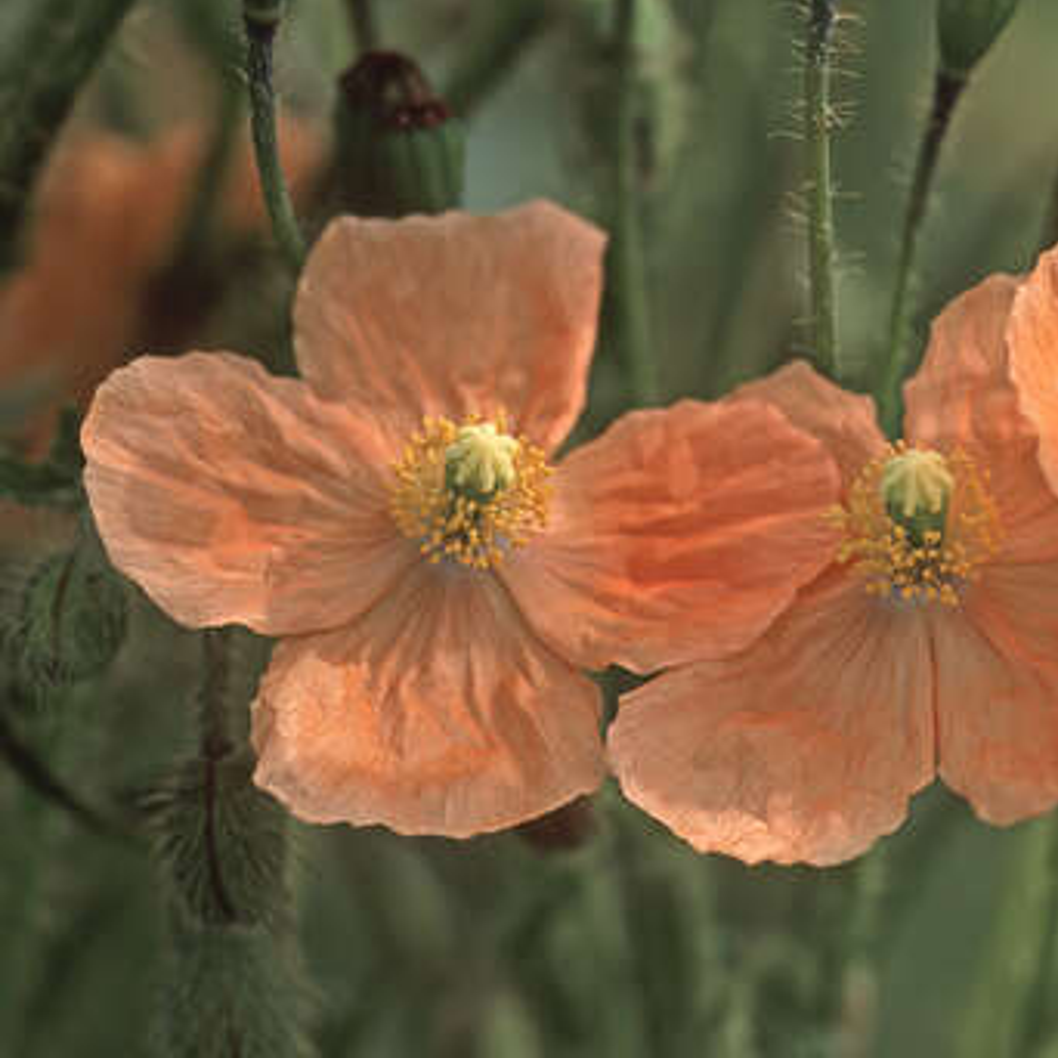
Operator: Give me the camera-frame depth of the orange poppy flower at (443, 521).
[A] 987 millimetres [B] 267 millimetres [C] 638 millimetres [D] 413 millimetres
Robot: [B]
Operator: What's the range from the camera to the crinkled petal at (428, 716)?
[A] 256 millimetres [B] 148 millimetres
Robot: [A]
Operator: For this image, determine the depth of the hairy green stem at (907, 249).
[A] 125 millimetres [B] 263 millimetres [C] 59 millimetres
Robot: [B]
